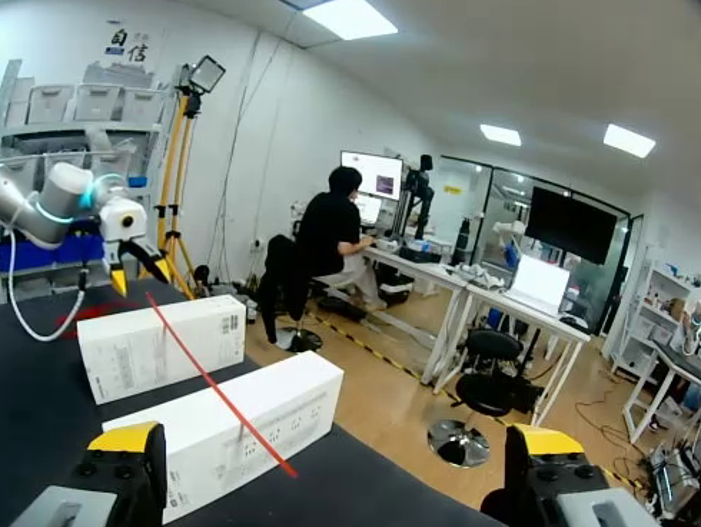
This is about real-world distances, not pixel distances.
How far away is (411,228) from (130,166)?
10.218 feet

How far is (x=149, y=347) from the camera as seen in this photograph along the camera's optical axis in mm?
346

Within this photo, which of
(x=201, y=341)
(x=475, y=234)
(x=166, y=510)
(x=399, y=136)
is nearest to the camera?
(x=166, y=510)

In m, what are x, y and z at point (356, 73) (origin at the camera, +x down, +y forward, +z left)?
(-2.432, 3.309, -0.109)

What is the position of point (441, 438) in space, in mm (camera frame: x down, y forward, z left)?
(915, 1358, -499)

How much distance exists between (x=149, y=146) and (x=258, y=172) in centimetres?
118.1

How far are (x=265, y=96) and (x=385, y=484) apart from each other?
3.12 m

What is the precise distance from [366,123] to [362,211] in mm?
1978

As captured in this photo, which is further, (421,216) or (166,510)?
(421,216)

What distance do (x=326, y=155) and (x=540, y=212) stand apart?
8.355ft

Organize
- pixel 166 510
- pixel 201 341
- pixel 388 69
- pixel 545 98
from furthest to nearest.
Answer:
pixel 388 69 > pixel 545 98 > pixel 201 341 > pixel 166 510

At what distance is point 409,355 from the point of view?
88.93 inches

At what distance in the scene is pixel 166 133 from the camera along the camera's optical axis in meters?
1.55

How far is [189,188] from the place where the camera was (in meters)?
2.25

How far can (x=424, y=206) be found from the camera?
3352 millimetres

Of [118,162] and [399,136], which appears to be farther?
[399,136]

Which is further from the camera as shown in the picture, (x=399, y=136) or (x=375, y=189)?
(x=399, y=136)

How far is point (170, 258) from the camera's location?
6.376 feet

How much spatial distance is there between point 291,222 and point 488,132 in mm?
3313

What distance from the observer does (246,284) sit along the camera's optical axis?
2807 mm

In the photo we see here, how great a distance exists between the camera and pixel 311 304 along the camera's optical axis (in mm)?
2871

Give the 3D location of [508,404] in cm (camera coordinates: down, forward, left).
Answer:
(64.9, 119.0, -77.2)

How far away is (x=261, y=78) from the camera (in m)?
2.47
